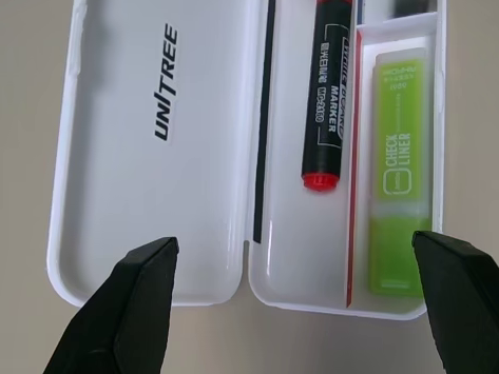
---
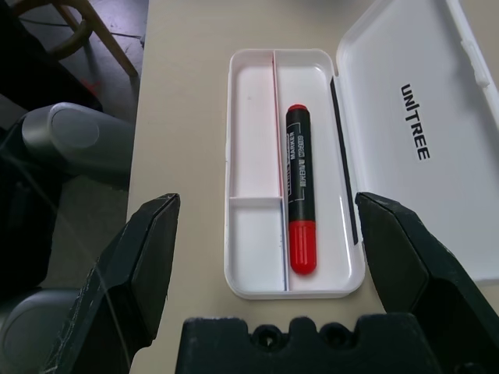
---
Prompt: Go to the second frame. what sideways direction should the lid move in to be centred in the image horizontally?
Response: left

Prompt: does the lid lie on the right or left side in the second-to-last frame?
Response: left

